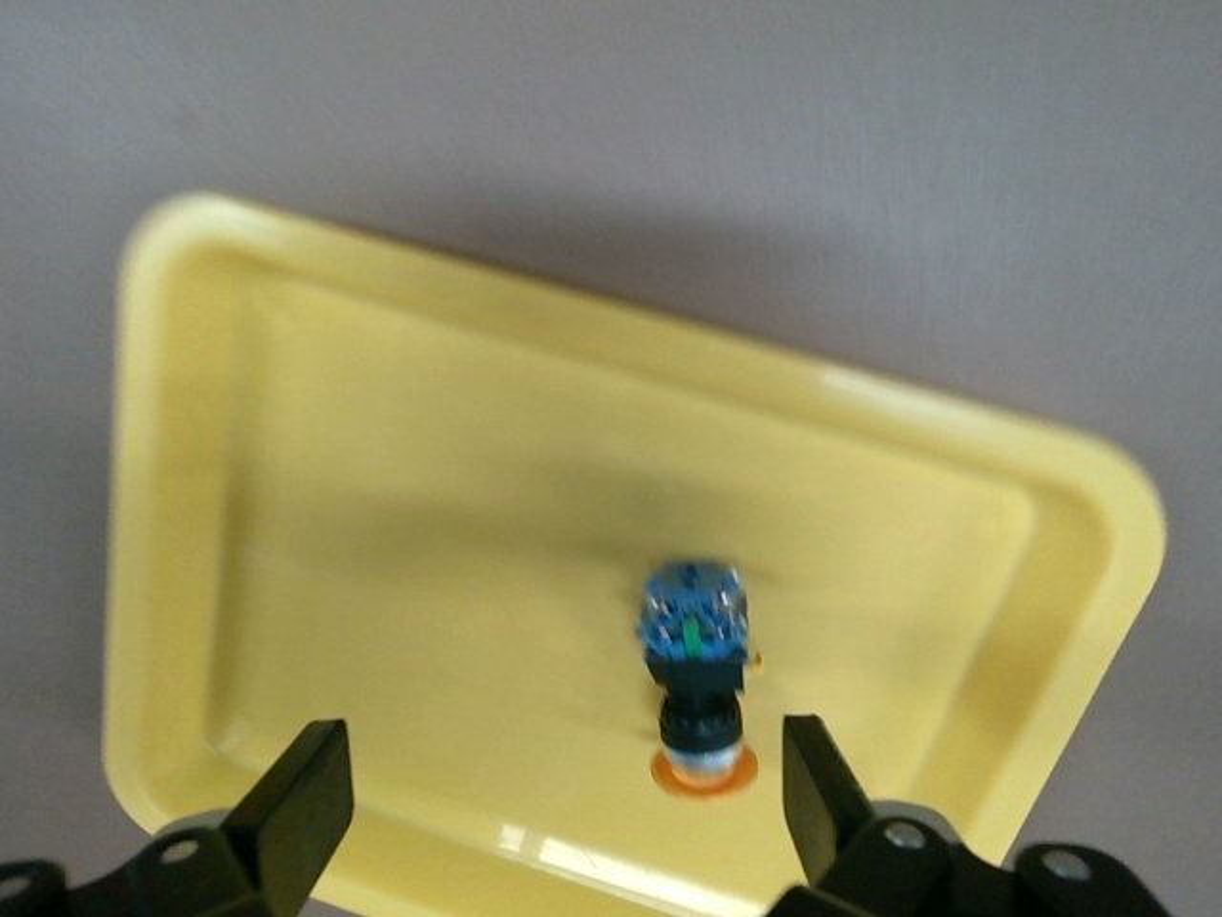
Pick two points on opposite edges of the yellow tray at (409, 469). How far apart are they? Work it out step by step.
Physical span ~ 33.2 cm
Edges: (115, 505), (1055, 758)
Apparent span = sqrt((1055 - 115)**2 + (758 - 505)**2) = 973 px
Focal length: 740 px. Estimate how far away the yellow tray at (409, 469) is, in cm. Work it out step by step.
Distance = focal length * physical span / apparent span = 740 * 33.2 / 973 = 25.2 cm
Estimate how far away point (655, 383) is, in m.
0.25
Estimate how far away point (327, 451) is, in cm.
27.5
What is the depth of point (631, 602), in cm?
27.4
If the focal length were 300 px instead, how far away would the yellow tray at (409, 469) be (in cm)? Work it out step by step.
Distance = focal length * physical span / apparent span = 300 * 33.2 / 973 = 10.2 cm
